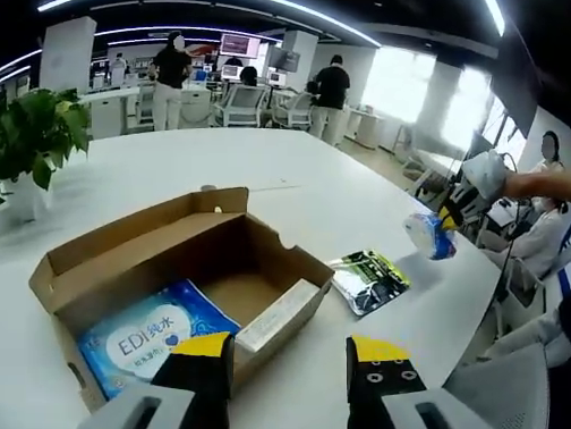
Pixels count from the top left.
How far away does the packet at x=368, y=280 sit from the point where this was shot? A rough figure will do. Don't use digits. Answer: fifteen inches
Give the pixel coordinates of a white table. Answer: x=292, y=175
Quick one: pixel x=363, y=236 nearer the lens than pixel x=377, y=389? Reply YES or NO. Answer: NO
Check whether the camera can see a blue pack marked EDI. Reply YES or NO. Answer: YES
